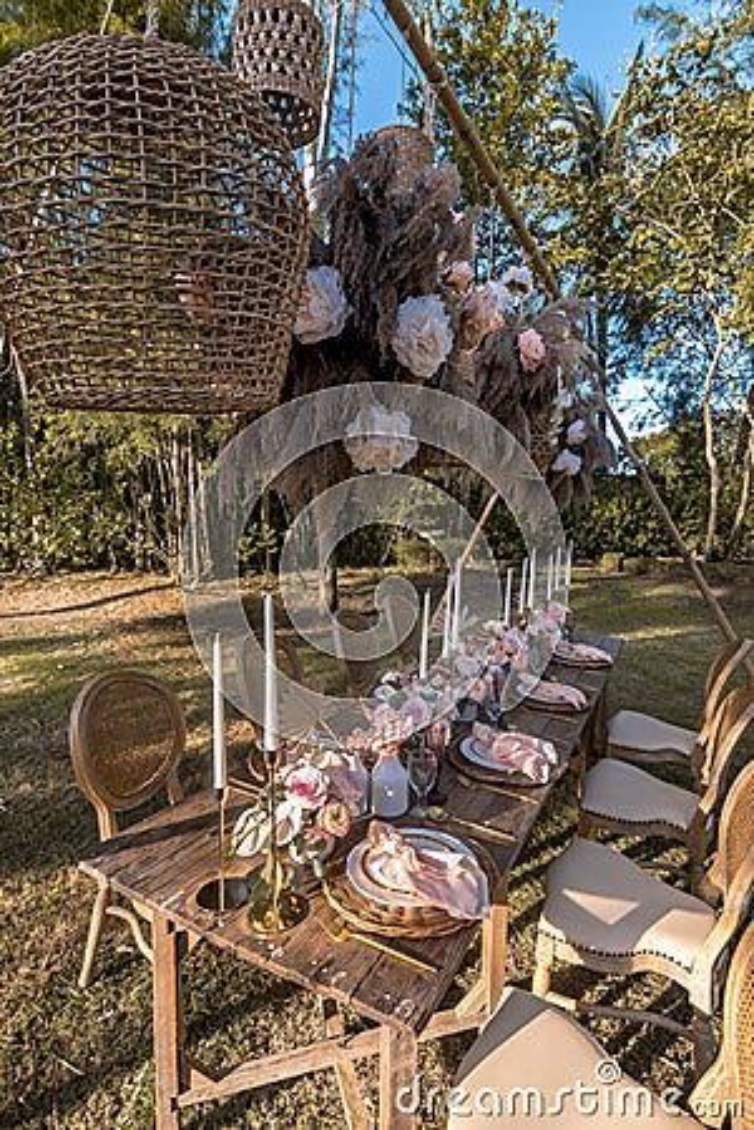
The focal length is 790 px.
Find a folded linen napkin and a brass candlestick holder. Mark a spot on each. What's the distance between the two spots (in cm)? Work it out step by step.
Folded linen napkin: at (428, 872), depth ≈ 129.8 cm
Brass candlestick holder: at (275, 872), depth ≈ 127.5 cm
Gap across the image ≈ 25.0 cm
Depth gap = 129.8 − 127.5 = 2.3 cm
Straight-line distance = √(gap across the image² + depth gap²) = √(25.0² + 2.3²) = 25.1 cm
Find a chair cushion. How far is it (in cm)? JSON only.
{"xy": [622, 907], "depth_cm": 163.4}
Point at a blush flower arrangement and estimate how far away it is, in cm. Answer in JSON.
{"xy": [302, 807], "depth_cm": 130.1}
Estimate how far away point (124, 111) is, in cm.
78.4
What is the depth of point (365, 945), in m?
1.220
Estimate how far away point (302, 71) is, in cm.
115.9
